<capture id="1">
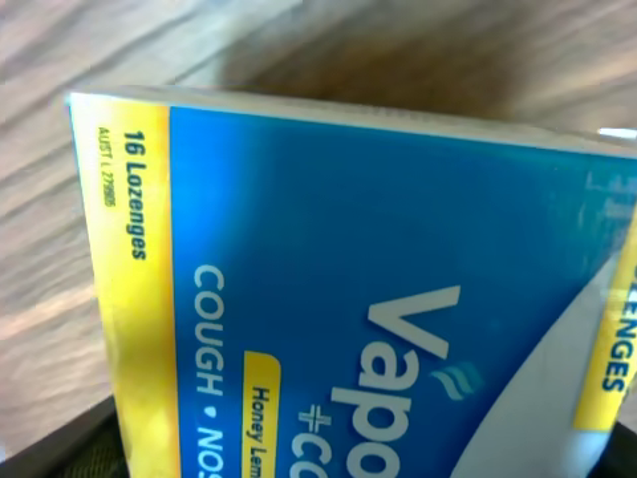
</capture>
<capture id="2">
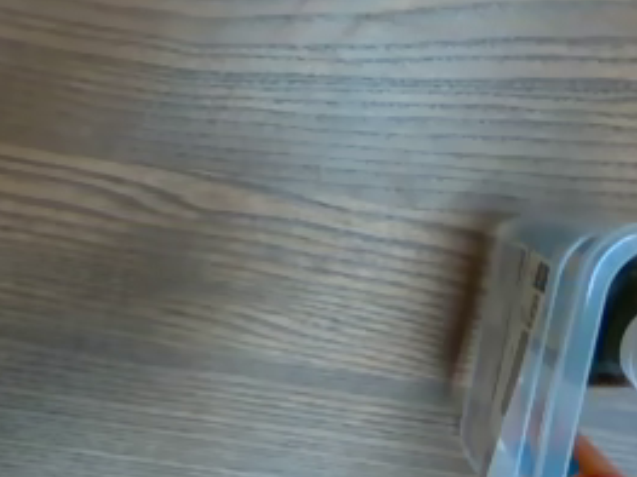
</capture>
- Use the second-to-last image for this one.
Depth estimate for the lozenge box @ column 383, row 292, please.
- 55 millimetres
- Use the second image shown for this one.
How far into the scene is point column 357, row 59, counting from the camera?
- 313 millimetres
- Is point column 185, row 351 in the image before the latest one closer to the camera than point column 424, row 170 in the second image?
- Yes
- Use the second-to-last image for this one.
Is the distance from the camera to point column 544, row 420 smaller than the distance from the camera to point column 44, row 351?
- Yes
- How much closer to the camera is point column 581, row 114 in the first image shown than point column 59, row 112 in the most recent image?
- 205 millimetres
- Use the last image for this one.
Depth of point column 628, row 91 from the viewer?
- 333 millimetres
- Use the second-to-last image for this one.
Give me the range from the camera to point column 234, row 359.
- 61 millimetres
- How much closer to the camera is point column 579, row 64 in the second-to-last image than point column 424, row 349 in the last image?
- 249 millimetres
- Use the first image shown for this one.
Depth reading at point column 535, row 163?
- 48 millimetres
